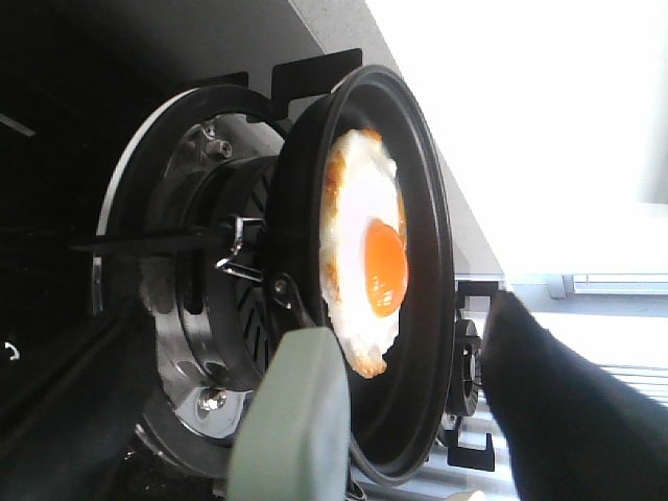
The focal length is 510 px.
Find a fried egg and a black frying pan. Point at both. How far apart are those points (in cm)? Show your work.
Fried egg: at (365, 262), depth ≈ 22.5 cm
Black frying pan: at (423, 346), depth ≈ 27.8 cm
Difference in the image plane ≈ 6.0 cm
Depth difference = 27.8 − 22.5 = 5.3 cm
Total distance = √(difference in the image plane² + depth difference²) = √(6.0² + 5.3²) = 8.0 cm
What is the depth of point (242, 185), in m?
0.217
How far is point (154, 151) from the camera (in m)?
0.201
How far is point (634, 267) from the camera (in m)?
1.055
